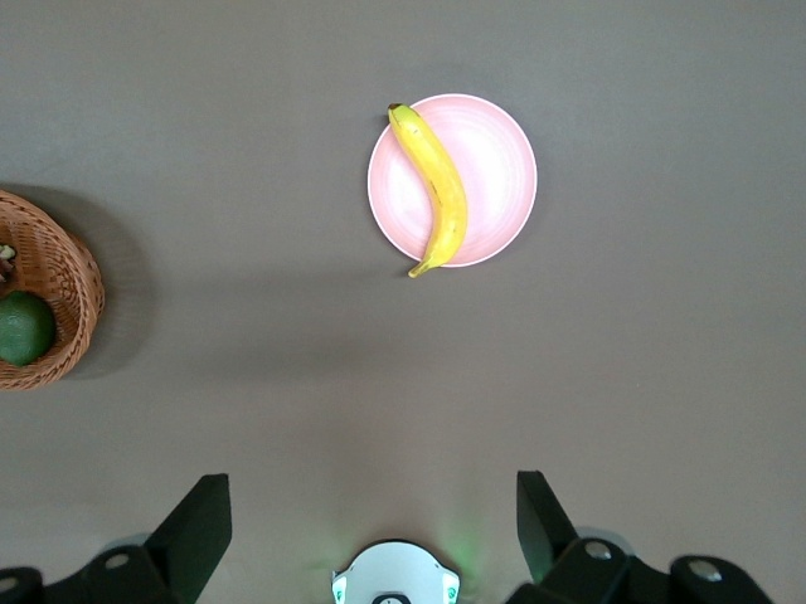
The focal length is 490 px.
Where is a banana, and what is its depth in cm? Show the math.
Location: (435, 166)
Endpoints: (422, 118), (440, 264)
Apparent span = sqrt((440 - 422)^2 + (264 - 118)^2) = 147 px
True span ≈ 16.3 cm
Distance from the camera = focal length * true span / apparent span = 490 * 16.3 / 147 = 54.3 cm
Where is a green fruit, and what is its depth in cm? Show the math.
Location: (27, 315)
Endpoints: (28, 293), (28, 364)
Apparent span = 364 - 293 = 71 px
True span ≈ 8.6 cm
Distance from the camera = focal length * true span / apparent span = 490 * 8.6 / 71 = 59.4 cm
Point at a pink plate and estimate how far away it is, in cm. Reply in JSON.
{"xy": [485, 141], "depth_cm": 57.0}
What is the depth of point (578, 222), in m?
0.601
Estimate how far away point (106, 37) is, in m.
0.555
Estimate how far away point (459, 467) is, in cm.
68.6
